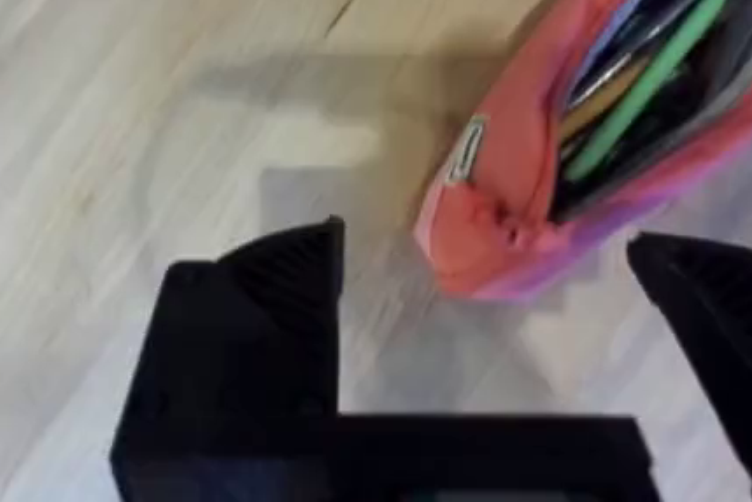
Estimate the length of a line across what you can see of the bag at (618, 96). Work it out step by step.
Real size ≈ 9.7 cm
Edge pixels: (536, 26), (707, 172)
Apparent size = √((707 − 536)² + (172 − 26)²) = 225 px
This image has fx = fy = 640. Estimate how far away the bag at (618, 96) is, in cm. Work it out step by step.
Depth = focal length × real size / apparent size = 640 × 9.7 / 225 = 27.6 cm
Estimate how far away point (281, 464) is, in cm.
10.0
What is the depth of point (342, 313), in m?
0.358
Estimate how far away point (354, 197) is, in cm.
35.5
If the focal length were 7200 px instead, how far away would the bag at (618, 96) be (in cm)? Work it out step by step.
Depth = focal length × real size / apparent size = 7200 × 9.7 / 225 = 310.4 cm
